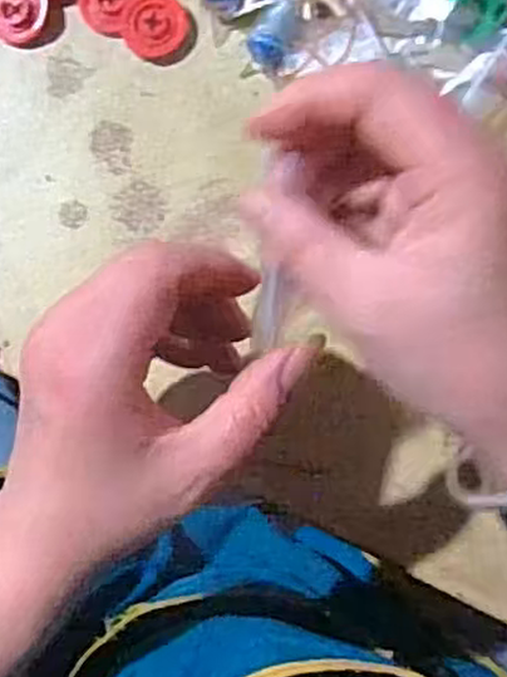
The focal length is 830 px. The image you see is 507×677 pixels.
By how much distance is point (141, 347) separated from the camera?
0.273 meters

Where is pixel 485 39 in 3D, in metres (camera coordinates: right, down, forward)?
(0.104, -0.139, 0.395)

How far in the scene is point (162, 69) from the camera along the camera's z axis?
15.99 inches

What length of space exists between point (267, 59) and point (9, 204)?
0.147 metres

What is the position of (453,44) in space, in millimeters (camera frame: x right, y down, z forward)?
(91, -138, 398)

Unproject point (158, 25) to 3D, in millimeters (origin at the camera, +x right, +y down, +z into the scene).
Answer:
(-48, -156, 402)

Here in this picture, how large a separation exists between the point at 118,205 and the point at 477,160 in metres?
0.202

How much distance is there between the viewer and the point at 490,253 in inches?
10.16

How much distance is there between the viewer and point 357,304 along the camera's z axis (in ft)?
0.877

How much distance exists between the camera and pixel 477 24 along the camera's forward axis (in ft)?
1.293

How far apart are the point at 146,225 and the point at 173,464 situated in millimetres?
161

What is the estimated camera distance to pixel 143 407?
0.912 ft

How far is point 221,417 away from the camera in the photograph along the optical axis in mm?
279

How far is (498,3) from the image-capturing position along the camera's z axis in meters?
0.393

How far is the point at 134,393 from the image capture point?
275mm
